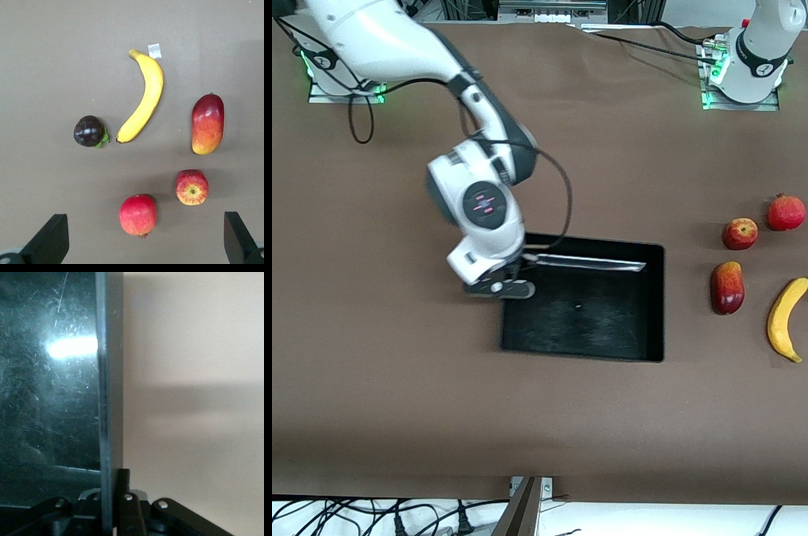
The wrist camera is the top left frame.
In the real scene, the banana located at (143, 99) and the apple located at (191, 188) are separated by 20 cm, point to point.
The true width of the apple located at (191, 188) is 6 cm.
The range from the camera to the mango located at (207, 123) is 50 cm.
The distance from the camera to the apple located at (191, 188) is 51 cm.
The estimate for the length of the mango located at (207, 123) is 12 cm.
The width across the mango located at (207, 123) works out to 6 cm.
